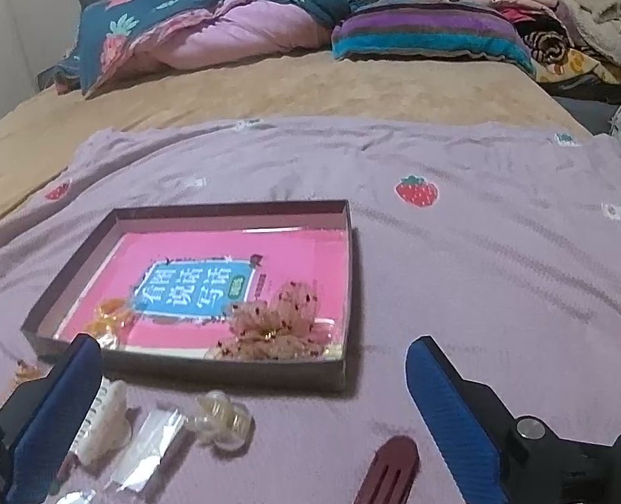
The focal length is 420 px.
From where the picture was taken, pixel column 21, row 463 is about 2.3 in away.
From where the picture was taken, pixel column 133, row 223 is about 19.9 in away.
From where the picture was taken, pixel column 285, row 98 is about 35.5 in away.
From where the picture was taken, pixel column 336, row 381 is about 12.0 in away.
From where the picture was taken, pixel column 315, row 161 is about 24.3 in away.
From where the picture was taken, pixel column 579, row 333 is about 12.7 in away.
